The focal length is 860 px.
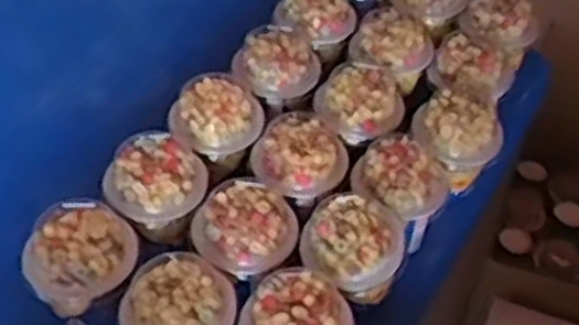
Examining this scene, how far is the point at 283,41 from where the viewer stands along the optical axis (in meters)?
0.689

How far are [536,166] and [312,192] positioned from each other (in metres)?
0.719

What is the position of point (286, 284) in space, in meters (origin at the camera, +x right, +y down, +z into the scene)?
(-0.002, 0.074, 0.529)

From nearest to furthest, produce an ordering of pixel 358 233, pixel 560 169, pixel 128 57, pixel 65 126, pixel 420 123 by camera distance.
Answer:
1. pixel 358 233
2. pixel 420 123
3. pixel 65 126
4. pixel 128 57
5. pixel 560 169

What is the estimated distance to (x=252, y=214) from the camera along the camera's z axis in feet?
1.878

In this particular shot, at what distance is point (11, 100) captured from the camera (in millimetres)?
734

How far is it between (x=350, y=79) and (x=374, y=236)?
15.1 centimetres

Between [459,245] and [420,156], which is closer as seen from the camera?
[420,156]

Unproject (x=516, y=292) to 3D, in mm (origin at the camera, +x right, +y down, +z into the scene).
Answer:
(230, 132, 862)

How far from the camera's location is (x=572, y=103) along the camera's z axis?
1170 mm

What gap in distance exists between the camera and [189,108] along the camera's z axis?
0.638 m

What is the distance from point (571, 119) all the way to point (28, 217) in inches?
31.34

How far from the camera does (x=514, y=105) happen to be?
740mm

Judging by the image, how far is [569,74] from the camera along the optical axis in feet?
3.762

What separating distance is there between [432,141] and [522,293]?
0.295m

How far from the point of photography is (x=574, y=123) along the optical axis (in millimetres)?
1188

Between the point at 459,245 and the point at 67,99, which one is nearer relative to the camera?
the point at 459,245

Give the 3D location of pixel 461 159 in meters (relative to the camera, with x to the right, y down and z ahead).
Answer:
(0.127, -0.002, 0.632)

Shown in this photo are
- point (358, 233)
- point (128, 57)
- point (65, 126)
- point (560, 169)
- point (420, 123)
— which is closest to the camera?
point (358, 233)

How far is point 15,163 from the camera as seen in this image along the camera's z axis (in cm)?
68.8

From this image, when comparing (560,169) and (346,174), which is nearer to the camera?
(346,174)

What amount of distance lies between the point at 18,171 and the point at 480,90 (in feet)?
1.195

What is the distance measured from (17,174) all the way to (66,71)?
0.406 feet
